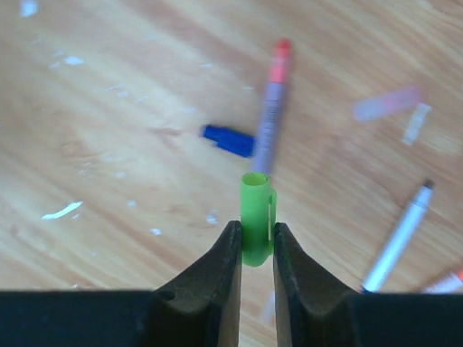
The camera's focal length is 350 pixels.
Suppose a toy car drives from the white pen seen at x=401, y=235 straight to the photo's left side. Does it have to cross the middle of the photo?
Yes
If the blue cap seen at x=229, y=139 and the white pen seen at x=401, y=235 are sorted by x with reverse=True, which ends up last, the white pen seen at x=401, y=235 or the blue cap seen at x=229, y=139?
The blue cap
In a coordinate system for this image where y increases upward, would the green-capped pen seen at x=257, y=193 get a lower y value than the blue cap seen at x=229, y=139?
Yes
